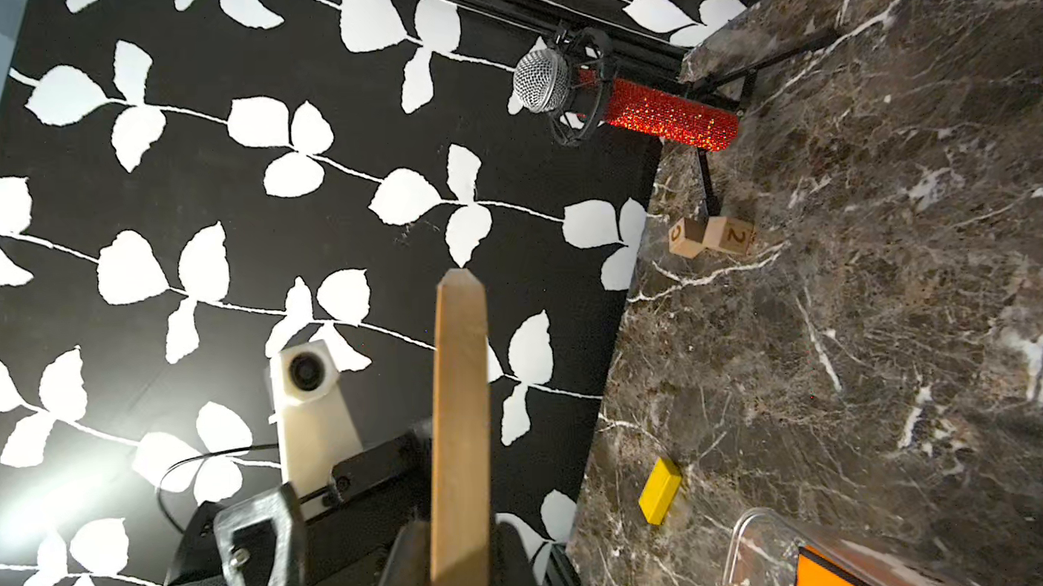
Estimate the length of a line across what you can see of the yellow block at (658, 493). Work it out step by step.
Physical size: about 6.4 cm
Opposite edges: (646, 519), (673, 464)
Size in the image = sqrt((673 - 646)^2 + (519 - 464)^2) = 61 px
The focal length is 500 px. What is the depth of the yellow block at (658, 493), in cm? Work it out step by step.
Depth = focal length * physical size / size in the image = 500 * 6.4 / 61 = 52.5 cm
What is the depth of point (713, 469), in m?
0.470
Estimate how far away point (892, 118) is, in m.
0.374
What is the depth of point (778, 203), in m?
0.470
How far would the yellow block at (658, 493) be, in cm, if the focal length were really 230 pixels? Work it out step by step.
Depth = focal length * physical size / size in the image = 230 * 6.4 / 61 = 24.1 cm
